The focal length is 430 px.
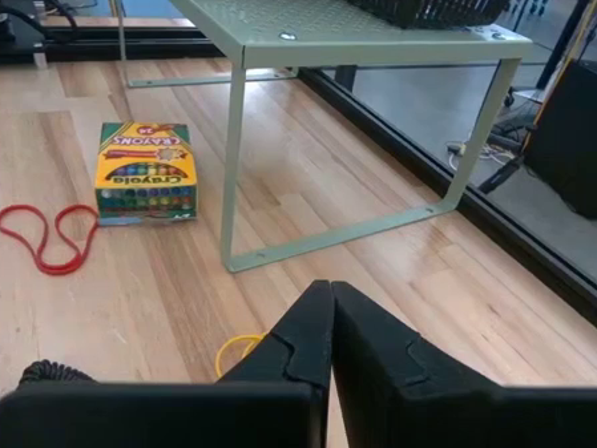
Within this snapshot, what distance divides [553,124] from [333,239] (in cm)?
223.3

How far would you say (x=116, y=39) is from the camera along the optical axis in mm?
564

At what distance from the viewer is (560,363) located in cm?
28.2

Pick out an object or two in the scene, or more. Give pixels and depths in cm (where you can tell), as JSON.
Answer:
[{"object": "yellow band", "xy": [236, 354]}, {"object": "crayon box", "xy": [146, 174], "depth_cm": 32.6}]

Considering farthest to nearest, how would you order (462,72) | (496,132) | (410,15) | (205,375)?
(462,72) > (496,132) > (410,15) > (205,375)

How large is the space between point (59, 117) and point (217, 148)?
159 millimetres

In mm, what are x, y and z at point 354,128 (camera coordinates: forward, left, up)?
(507, -65, 112)

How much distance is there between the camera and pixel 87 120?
0.427m

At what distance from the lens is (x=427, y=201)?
41.0 cm

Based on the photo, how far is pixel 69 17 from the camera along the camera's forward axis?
1.831 feet

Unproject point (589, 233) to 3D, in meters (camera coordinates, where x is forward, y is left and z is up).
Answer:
(1.940, -1.314, -0.042)

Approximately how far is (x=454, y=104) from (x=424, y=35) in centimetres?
293.2

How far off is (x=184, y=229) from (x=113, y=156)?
8.3 cm

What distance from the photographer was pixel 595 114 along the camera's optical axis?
76.28 inches

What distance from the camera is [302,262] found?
0.317 m

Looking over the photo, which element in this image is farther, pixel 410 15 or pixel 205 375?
pixel 410 15

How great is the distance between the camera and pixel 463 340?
0.284 meters

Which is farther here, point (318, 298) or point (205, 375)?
point (205, 375)
